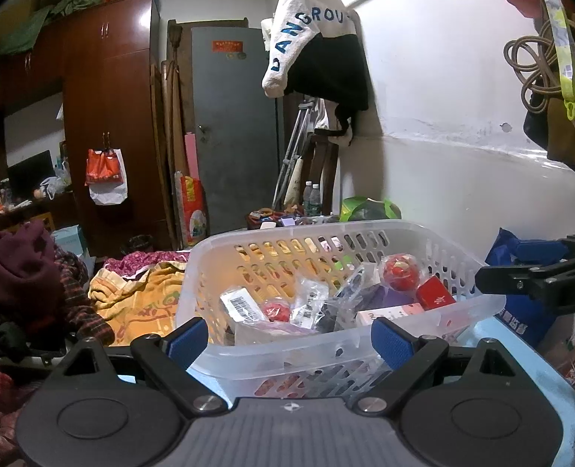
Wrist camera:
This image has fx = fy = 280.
> Which one is closer up, the spot at pixel (x=100, y=305) or the white wall at (x=457, y=86)?
the white wall at (x=457, y=86)
> Nearer to camera: the spot at pixel (x=149, y=183), or the spot at pixel (x=94, y=415)?
the spot at pixel (x=94, y=415)
> How far is the spot at pixel (x=131, y=94) from where the picture was taken? No need to be exact.
1695 mm
> Give me the range from the camera to the spot at pixel (x=96, y=250). No need to be exact.
1958 mm
